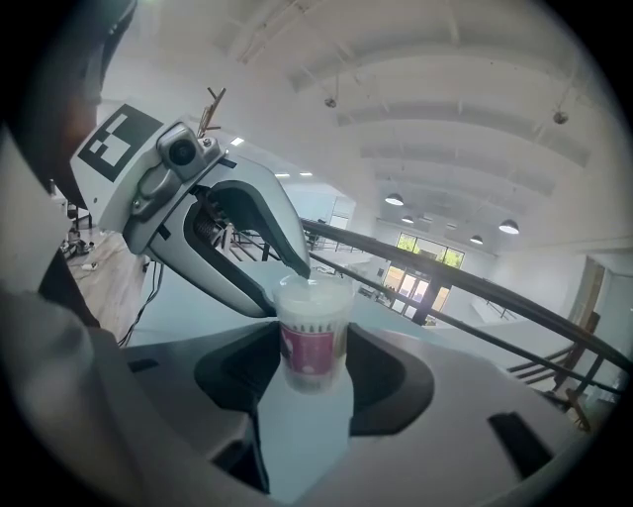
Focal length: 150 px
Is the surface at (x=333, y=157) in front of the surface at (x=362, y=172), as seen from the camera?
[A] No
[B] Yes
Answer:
B
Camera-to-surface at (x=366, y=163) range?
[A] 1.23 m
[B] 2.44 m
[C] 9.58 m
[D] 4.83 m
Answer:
D
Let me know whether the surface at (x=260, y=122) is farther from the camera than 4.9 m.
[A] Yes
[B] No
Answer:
B
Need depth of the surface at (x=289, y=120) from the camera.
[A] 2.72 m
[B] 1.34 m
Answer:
A
